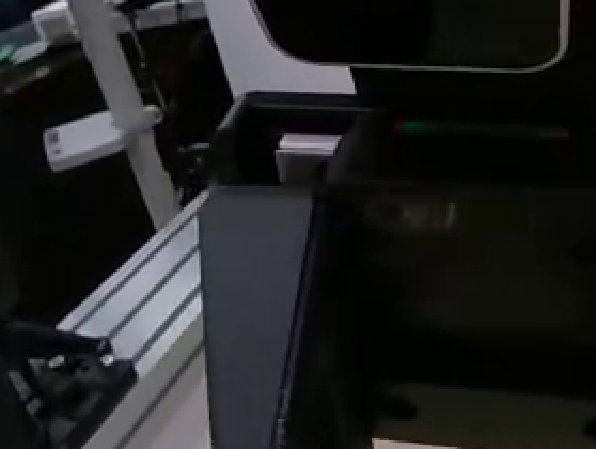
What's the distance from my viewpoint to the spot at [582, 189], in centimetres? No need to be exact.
12 centimetres.
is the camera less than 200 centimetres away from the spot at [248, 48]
Yes.
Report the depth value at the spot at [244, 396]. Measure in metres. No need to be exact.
0.11 metres.
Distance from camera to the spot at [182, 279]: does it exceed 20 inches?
Yes.
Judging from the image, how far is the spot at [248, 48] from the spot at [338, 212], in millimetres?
776 millimetres.
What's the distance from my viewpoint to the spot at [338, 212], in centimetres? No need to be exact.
13 centimetres.
